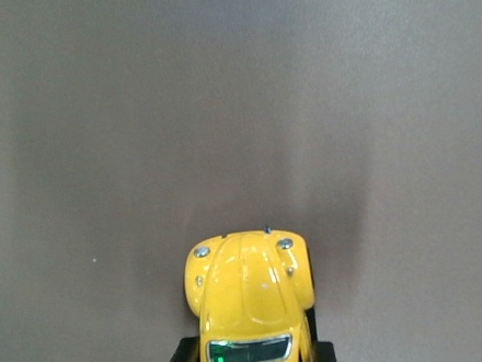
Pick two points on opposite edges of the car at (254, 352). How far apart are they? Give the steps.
Physical size: about 3.7 cm
Edges: (201, 361), (311, 344)
Size in the image = sqrt((311 - 201)^2 + (361 - 344)^2) = 111 px
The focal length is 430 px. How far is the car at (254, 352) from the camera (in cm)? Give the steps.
Distance = focal length * physical size / size in the image = 430 * 3.7 / 111 = 14.3 cm
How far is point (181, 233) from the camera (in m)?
0.172
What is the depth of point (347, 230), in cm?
17.4
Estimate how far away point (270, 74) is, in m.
0.168
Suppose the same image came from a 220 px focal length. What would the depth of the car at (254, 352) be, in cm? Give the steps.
Distance = focal length * physical size / size in the image = 220 * 3.7 / 111 = 7.3 cm
